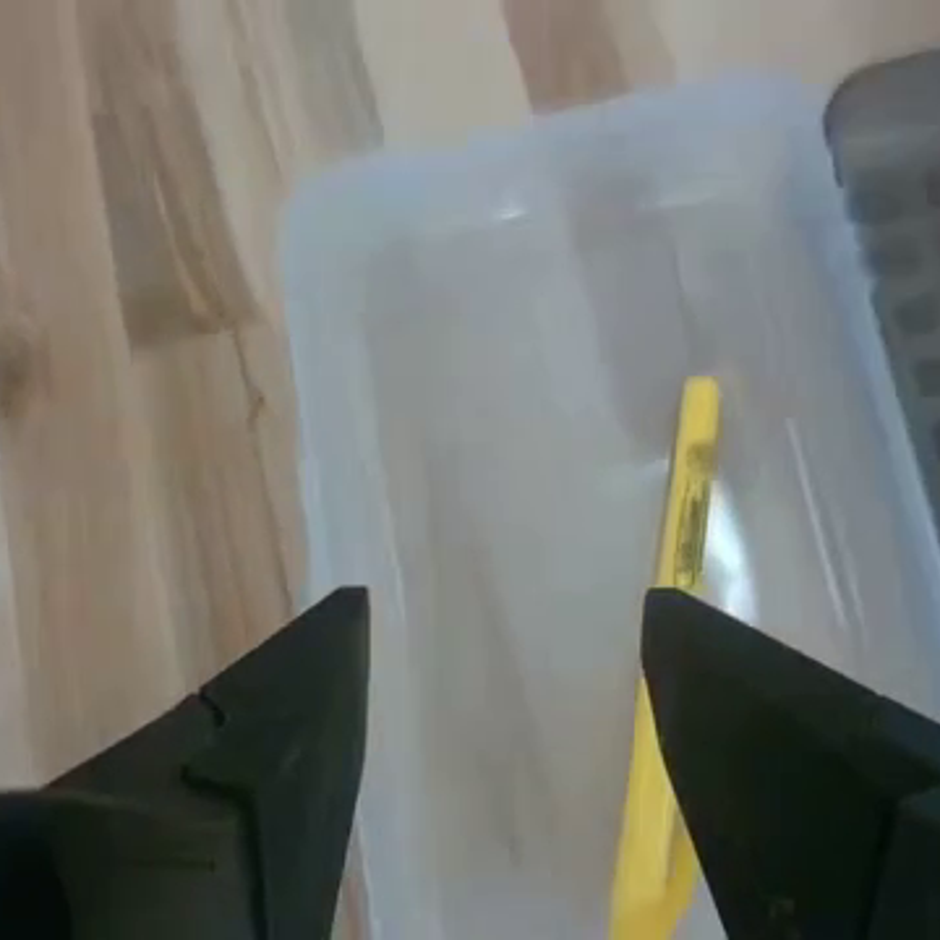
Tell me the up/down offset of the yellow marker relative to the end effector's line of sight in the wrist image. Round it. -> 10 centimeters down.
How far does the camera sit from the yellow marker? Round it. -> 19 centimeters.
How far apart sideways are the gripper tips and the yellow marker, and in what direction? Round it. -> 4 centimeters right.
